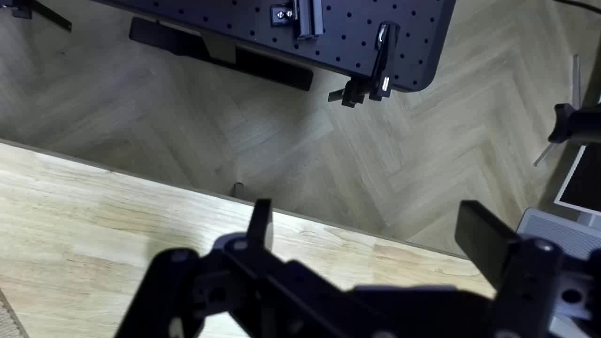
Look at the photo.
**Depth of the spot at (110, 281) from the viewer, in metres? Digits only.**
0.541

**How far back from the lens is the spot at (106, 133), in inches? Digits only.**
44.9

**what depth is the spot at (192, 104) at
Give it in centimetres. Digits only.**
118.1

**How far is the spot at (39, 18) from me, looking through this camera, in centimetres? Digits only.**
106.0

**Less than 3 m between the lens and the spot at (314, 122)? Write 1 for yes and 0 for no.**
1

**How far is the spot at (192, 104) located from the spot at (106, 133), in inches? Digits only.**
11.5

